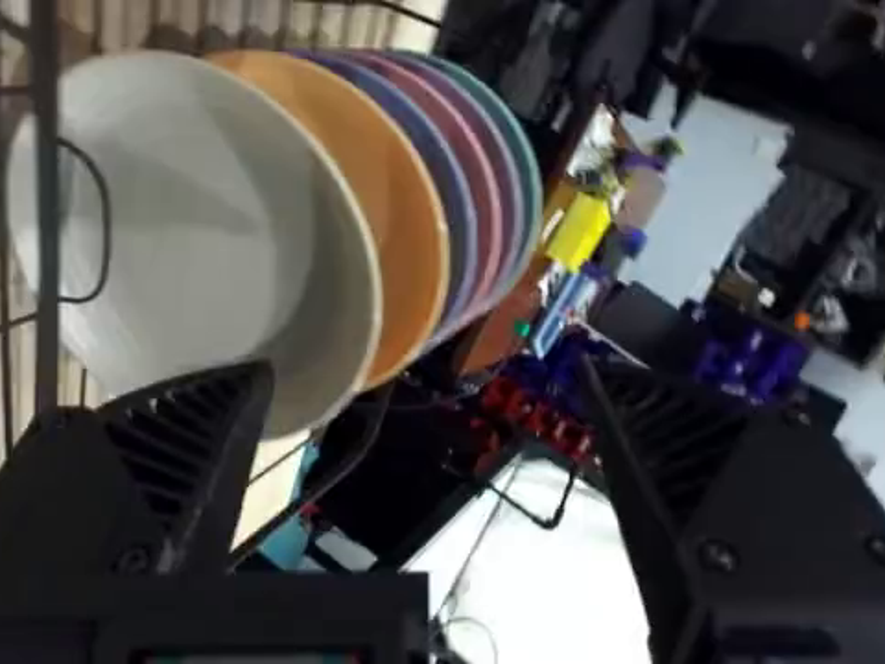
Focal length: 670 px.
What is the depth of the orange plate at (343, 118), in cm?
29.7
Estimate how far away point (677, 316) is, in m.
3.601
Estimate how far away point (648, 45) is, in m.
2.372
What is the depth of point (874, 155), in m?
3.176
